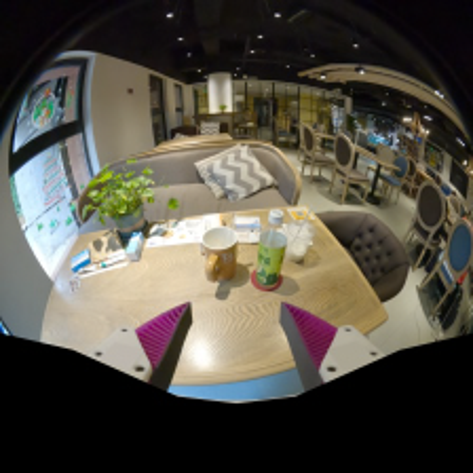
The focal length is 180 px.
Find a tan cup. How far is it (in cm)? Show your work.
Pixel: (222, 256)
Edge pixels: (218, 226), (218, 279)
Apparent span = 279 - 226 = 53 px
True span ≈ 13.7 cm
Distance = focal length · true span / apparent span = 180 · 13.7 / 53 = 46.5 cm
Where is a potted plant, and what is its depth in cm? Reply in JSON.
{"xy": [117, 199], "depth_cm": 53.6}
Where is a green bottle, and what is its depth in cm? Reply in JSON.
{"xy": [271, 258], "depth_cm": 41.9}
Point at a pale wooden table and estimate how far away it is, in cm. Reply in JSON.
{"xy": [127, 307], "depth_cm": 41.4}
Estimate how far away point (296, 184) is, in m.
1.19
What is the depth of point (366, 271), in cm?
79.1
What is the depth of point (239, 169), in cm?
132.7
